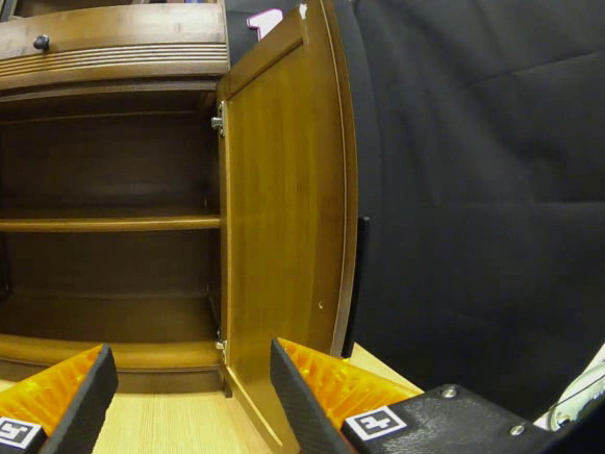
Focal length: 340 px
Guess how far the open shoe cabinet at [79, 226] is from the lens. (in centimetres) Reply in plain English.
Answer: That's 40.5 centimeters.
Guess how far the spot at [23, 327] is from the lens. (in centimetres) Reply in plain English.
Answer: That's 49.3 centimeters.
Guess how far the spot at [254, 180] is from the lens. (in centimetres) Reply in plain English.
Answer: That's 37.3 centimeters.
